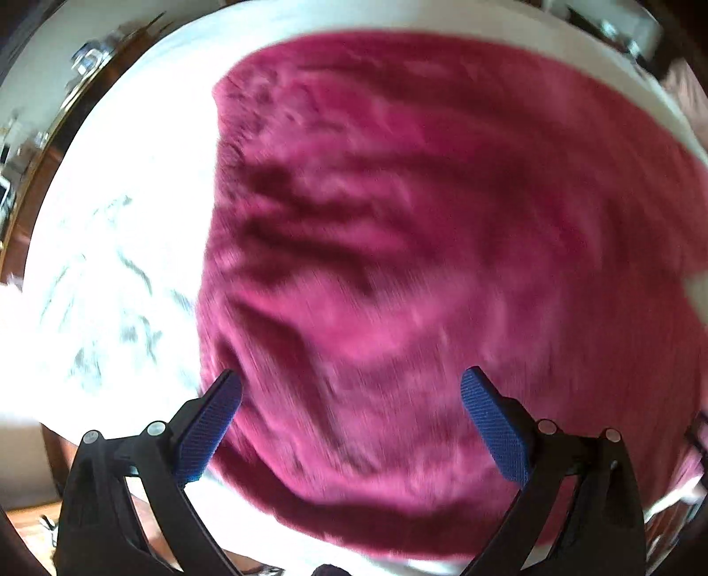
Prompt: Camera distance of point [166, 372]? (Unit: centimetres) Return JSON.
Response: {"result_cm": 22.7}

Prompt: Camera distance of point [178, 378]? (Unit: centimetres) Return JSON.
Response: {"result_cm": 22.4}

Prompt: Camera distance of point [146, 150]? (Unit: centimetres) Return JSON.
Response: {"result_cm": 27.6}

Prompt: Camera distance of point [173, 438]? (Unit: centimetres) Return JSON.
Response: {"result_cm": 6.1}

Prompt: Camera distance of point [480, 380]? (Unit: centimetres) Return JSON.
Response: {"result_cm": 9.7}

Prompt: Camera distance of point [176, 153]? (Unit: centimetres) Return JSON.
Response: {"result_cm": 26.1}

